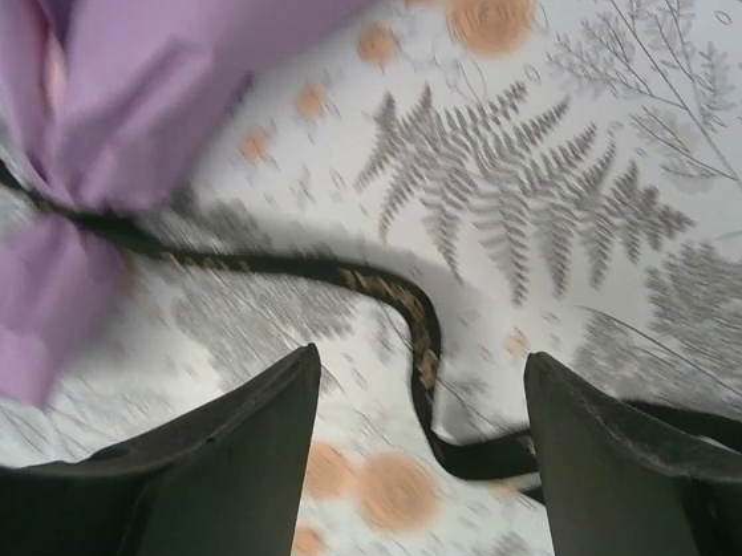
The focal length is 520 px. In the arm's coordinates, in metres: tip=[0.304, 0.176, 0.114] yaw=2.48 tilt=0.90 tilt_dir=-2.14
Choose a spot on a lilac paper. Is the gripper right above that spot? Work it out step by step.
Lilac paper: pixel (161, 49)
Where the gripper would land: (451, 340)
Error right in the image ≈ -0.102 m
Error up in the image ≈ 0.112 m
Image right, in the arm's axes = (cos(yaw), sin(yaw)) = (cos(2.48), sin(2.48)) = (-0.789, 0.614)
Image up, in the arm's axes = (-sin(yaw), cos(yaw)) = (-0.614, -0.789)
Move = error right * image right + error up * image up = -0.102 * (-0.789, 0.614) + 0.112 * (-0.614, -0.789) = (0.012, -0.151) m
Target = tip + move = (0.304, 0.176) + (0.012, -0.151) = (0.316, 0.025) m
Length of the move = sqrt(0.012^2 + (-0.151)^2) = 0.151 m
Lined up (within 0.02 m)? 0.151 >= 0.02, so no
